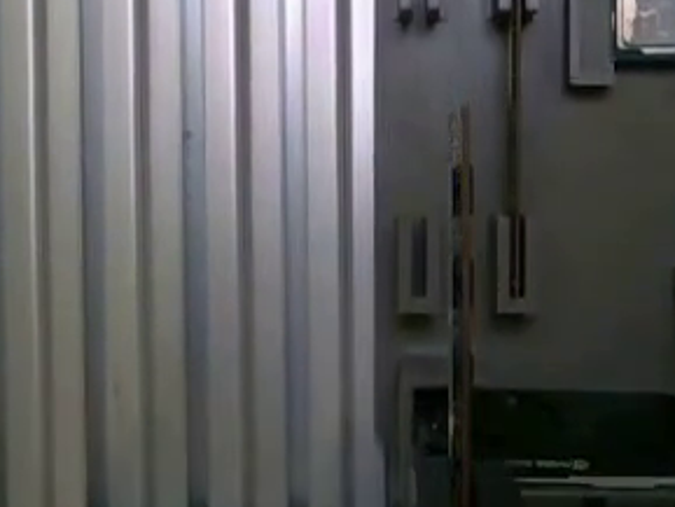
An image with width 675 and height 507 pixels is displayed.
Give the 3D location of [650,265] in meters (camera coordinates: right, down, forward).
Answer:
(0.121, 0.004, 0.350)

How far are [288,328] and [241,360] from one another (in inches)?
0.88

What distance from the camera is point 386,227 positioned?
0.357 meters

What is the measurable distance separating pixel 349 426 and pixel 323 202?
0.089 meters

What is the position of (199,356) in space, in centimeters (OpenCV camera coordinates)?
(-5.4, 4.0, 36.9)

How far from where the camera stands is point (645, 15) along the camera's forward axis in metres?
0.331

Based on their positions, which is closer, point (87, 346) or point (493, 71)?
point (493, 71)

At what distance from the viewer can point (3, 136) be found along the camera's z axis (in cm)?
36.6

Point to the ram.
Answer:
[463,311]

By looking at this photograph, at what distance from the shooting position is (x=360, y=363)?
1.202 ft

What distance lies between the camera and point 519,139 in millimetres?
348

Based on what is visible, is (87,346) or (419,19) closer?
(419,19)

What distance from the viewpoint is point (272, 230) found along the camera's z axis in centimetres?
36.4

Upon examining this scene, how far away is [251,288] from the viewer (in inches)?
14.42

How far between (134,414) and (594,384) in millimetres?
180

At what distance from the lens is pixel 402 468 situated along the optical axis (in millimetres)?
355

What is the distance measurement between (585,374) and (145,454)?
17.5 cm
